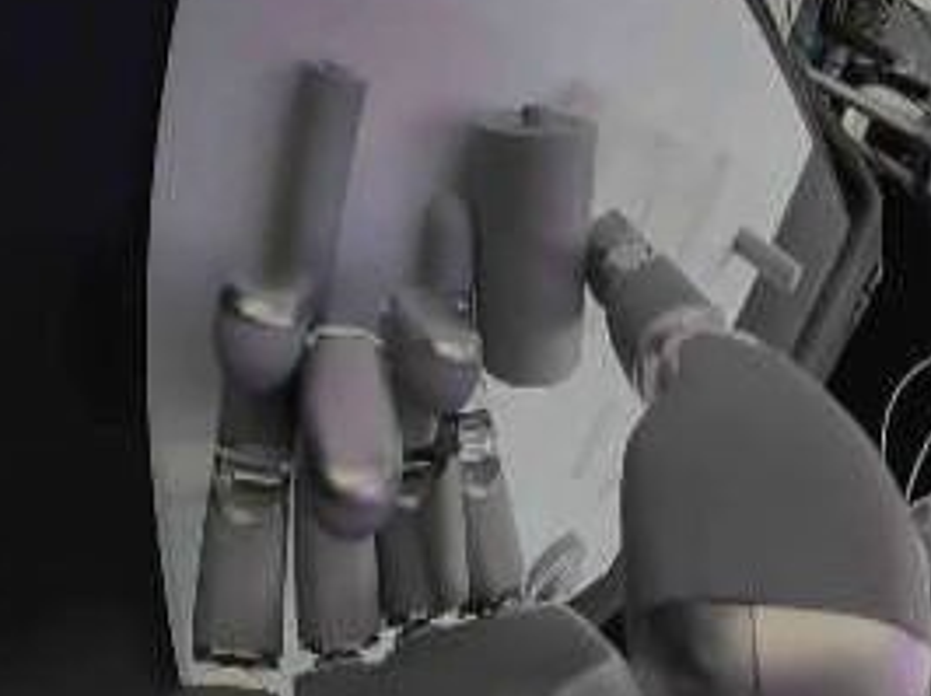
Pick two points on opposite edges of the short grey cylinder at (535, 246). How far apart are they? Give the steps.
True size ≈ 2.9 cm
Edges: (477, 246), (586, 246)
Size in pixels = 586 − 477 = 109 px
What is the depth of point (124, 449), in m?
0.093
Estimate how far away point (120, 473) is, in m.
0.095
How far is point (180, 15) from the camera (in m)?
0.065
